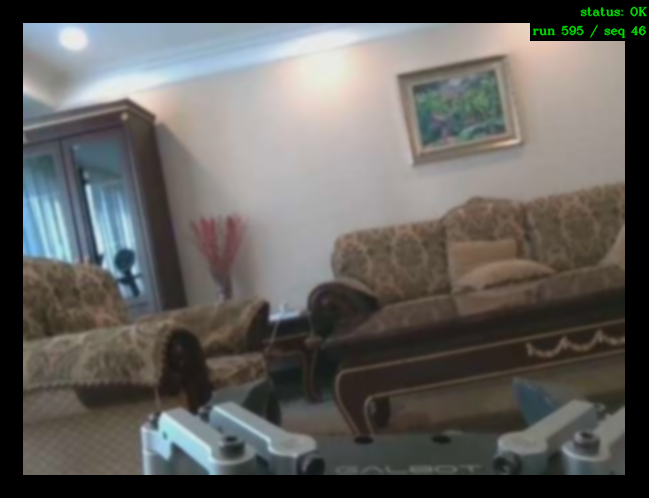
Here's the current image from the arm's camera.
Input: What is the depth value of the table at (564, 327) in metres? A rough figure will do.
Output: 1.6 meters.
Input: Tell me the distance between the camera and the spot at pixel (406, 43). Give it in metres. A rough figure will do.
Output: 3.8 meters.
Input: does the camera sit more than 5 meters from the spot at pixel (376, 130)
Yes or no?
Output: No.
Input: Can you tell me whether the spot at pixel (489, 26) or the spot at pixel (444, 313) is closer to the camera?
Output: The spot at pixel (444, 313).
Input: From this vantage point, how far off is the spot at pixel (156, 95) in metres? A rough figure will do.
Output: 4.0 meters.
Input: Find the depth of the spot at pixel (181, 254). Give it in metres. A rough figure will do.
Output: 4.0 meters.
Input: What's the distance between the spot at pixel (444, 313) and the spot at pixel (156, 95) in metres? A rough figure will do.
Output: 3.1 meters.
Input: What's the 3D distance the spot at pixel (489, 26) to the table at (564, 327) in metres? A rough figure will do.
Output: 2.9 meters.
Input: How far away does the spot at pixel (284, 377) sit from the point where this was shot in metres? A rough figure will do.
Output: 3.7 meters.
